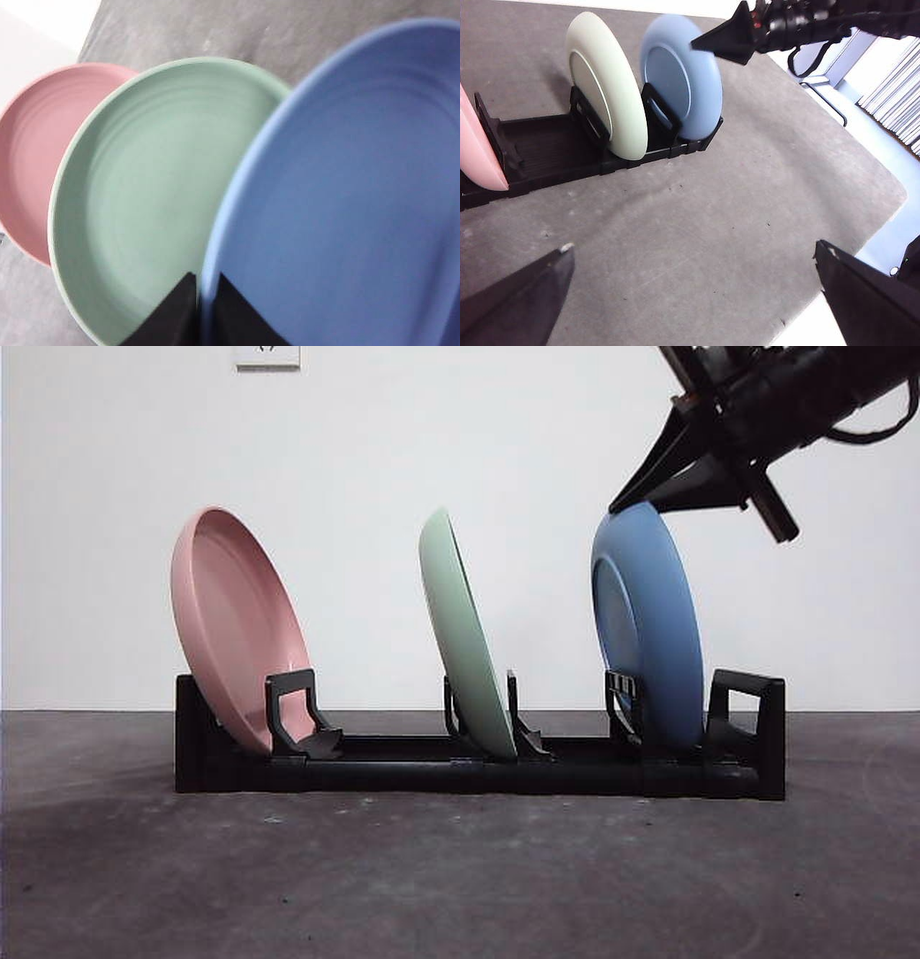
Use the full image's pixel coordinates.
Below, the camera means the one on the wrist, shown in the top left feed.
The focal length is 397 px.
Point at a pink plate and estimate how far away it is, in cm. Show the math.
Position in the image: (28, 148)
Edge pixels: (6, 232), (82, 63)
Size in the image = √((82 - 6)² + (232 - 63)²) = 185 px
Real size ≈ 16.3 cm
Distance = focal length × real size / size in the image = 397 × 16.3 / 185 = 35.0 cm
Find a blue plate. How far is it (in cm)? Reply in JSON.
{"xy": [354, 209], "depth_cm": 14.3}
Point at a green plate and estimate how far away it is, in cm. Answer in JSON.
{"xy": [143, 192], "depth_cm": 24.8}
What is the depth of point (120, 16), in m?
0.74
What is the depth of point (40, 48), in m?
1.40
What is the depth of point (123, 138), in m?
0.23
